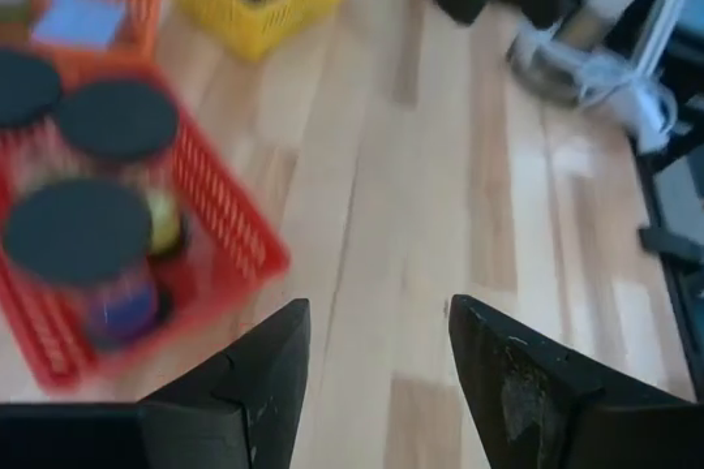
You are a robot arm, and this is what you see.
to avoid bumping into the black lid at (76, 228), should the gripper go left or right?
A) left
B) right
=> B)
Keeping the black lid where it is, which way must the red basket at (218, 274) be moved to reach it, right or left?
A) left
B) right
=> A)
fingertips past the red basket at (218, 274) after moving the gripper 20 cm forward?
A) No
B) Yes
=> B)
